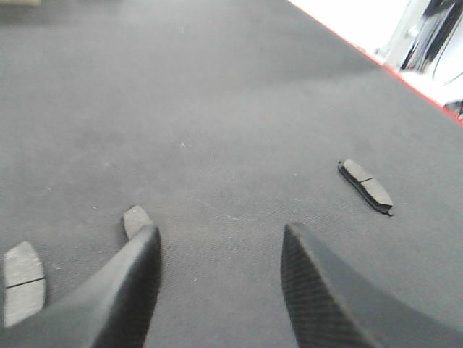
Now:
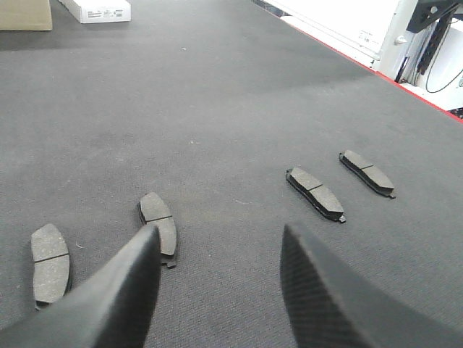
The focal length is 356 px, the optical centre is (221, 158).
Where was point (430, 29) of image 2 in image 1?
[443, 14]
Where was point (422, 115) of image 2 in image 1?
[427, 118]
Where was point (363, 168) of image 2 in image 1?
[362, 181]
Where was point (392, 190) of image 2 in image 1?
[390, 207]
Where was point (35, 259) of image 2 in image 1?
[7, 283]
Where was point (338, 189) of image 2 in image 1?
[335, 204]
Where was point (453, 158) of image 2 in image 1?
[456, 169]
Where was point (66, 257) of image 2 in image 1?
[42, 281]
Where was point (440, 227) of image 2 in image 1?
[437, 250]
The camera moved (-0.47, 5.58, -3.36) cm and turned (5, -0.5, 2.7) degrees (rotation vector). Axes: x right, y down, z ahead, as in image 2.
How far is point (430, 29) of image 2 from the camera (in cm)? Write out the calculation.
Same point in image 1: (443, 14)
Lens distortion: small
Without the rotation = (443, 14) rotated by (-5, 0.5, -2.7) degrees = (434, 38)
Parallax in y = 38 - 29 = 9 px, too small to triangulate
Depth ≈ 152.1 cm
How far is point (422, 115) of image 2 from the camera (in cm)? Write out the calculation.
Same point in image 1: (427, 118)
Lens distortion: small
Without the rotation = (427, 118) rotated by (-5, 0.5, -2.7) degrees = (428, 139)
Parallax in y = 139 - 115 = 24 px
Pixels from centre = 139 - 158 = -19 px
Depth = (focal length × move down - pixels from centre × move ahead) / parallax = (356 × 5.58 - (-19) × (-3.36)) / 24 = (1986.48 - 63.84) / 24 = 1922.64 / 24 = 80.1 cm
